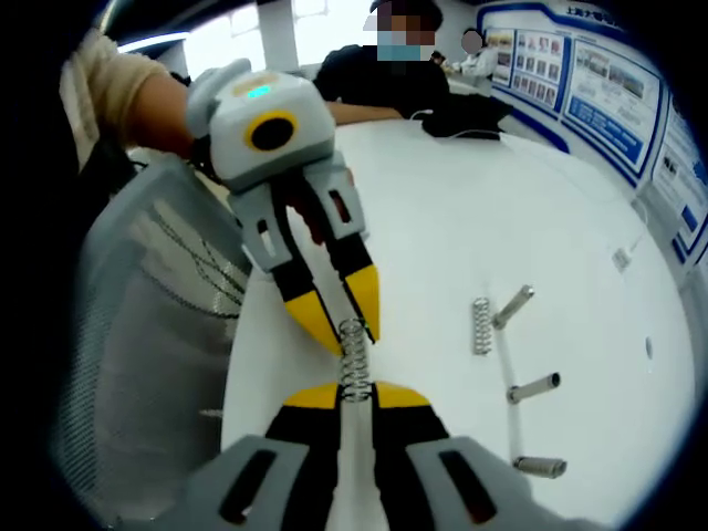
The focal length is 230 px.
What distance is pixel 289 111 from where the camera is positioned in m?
0.09

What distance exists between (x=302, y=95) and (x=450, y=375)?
0.707ft

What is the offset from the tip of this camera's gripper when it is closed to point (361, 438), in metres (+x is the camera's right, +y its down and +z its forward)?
(-0.002, 0.062, 0.017)

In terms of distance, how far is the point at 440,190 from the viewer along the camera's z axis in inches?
12.38

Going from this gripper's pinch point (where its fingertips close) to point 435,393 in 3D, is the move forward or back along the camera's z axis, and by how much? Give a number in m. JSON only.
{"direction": "forward", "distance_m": 0.035}

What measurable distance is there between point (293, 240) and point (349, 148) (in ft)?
1.14

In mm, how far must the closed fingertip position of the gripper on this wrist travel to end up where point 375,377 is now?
52

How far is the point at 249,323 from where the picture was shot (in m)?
0.20

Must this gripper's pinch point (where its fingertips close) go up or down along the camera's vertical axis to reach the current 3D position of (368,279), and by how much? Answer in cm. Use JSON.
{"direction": "up", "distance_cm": 5.8}

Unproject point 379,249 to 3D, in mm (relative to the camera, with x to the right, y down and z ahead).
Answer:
(24, -26, 250)

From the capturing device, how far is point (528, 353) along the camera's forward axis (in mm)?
168

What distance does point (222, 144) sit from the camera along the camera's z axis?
0.09m

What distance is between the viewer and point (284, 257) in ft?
0.45

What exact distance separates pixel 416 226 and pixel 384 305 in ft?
0.38

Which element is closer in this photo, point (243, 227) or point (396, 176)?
point (243, 227)

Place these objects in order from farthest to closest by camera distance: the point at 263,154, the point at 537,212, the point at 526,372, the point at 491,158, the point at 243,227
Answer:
1. the point at 491,158
2. the point at 537,212
3. the point at 526,372
4. the point at 243,227
5. the point at 263,154

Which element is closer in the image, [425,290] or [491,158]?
[425,290]

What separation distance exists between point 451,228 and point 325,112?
21.0 centimetres

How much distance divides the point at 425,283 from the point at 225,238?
0.723ft

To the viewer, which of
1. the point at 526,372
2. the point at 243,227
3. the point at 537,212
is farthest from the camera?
the point at 537,212

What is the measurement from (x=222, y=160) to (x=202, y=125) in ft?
0.10

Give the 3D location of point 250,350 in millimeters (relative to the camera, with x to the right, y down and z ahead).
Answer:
(-97, 69, 187)

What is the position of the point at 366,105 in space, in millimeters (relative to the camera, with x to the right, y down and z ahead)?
(25, -486, 546)

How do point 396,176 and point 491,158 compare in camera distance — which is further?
point 491,158

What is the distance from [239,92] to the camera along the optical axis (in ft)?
0.26

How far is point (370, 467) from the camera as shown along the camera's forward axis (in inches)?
5.03

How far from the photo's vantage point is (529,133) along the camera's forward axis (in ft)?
6.62
